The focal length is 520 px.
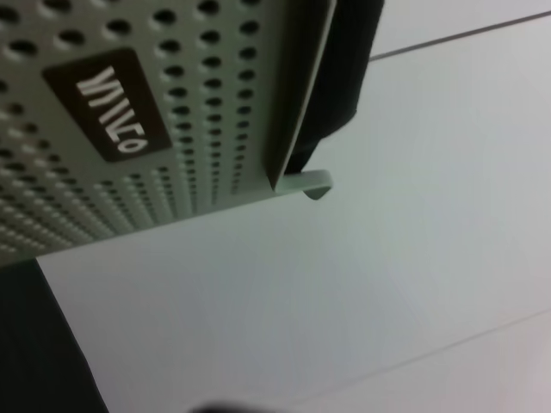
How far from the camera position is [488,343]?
685 millimetres

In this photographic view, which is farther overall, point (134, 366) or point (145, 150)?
point (134, 366)

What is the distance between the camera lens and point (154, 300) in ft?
1.614

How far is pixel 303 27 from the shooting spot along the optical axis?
13.9cm

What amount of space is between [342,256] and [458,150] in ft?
0.555

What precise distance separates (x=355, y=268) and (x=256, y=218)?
0.446 ft

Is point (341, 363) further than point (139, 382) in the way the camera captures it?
Yes

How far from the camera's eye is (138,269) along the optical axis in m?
0.475

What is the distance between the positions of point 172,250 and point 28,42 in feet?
1.244

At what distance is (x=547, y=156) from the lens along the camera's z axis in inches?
23.93

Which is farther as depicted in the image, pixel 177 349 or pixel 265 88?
pixel 177 349

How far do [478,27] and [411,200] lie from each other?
0.184 m

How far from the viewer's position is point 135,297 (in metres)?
0.483

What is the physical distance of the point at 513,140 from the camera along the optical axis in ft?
1.919

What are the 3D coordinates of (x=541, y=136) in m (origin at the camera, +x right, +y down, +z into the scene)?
(0.306, -0.082, 0.596)

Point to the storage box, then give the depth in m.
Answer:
[130, 129], 0.158 m

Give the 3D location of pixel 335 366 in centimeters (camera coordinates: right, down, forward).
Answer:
(7.5, 18.3, 60.9)

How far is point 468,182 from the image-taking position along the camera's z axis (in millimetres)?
585
